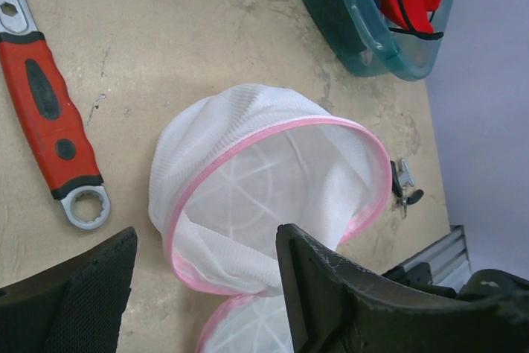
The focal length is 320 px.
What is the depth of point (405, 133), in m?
0.56
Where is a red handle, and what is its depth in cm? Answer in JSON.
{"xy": [49, 118], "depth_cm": 20.4}
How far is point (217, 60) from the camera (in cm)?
31.5
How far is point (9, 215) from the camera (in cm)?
19.8
